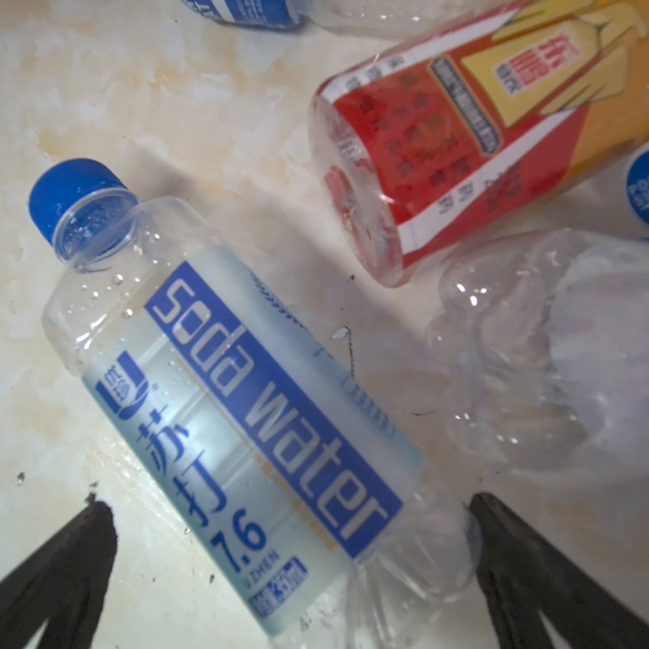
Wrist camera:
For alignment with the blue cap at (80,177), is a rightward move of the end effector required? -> no
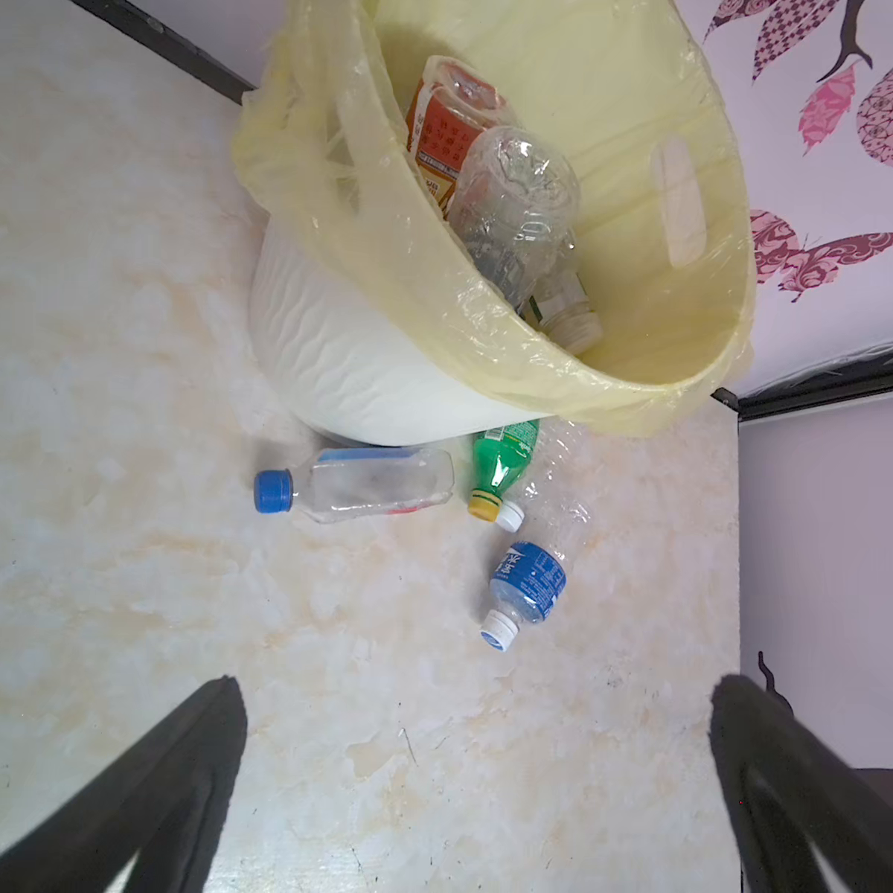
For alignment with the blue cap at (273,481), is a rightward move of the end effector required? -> no
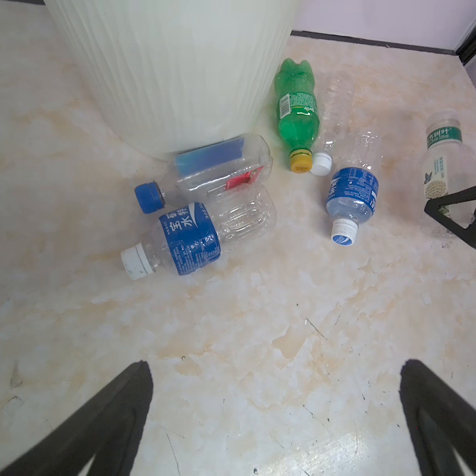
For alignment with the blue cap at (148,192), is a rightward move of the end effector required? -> no
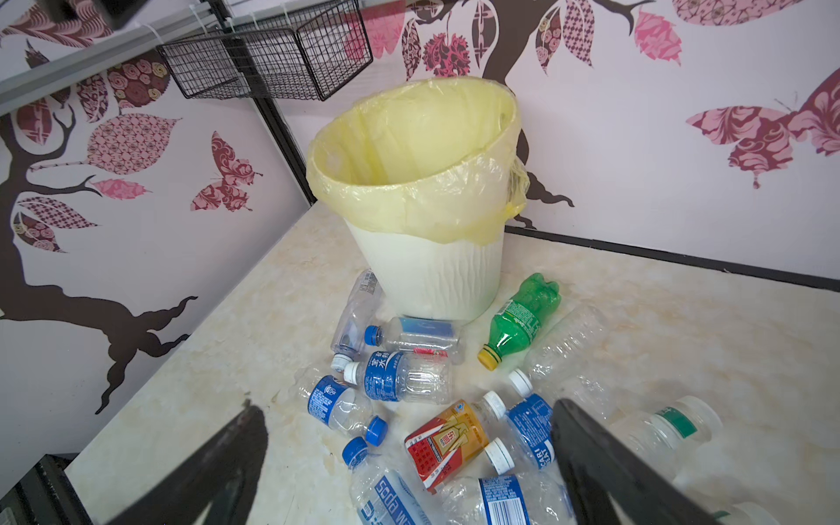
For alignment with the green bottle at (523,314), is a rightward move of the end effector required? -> yes
